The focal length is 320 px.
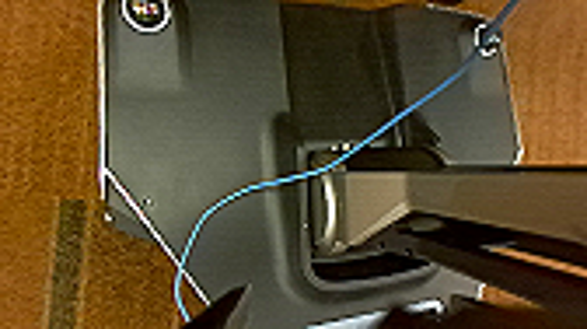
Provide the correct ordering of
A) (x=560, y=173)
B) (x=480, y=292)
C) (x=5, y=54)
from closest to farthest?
(x=560, y=173)
(x=480, y=292)
(x=5, y=54)

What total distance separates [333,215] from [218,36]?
0.27 metres

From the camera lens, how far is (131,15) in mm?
371

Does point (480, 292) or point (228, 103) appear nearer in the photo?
point (228, 103)

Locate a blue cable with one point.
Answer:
[288,176]

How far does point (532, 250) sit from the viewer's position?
0.789 feet

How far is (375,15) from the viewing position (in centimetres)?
52.9

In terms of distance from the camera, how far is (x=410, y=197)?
0.25m

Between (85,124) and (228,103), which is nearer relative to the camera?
(228,103)

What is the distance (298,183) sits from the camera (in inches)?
14.41

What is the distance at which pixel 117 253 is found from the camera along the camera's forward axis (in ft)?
2.02

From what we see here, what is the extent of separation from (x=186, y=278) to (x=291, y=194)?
0.15 m

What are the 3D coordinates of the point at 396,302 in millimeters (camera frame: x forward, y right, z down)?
(427, 139, 187)

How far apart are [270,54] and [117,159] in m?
0.23

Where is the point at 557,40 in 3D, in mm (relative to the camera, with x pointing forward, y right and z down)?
(1021, 853, -401)

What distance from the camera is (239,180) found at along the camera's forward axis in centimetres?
38.5

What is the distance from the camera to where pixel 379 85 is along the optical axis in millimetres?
507

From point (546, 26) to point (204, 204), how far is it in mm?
1213
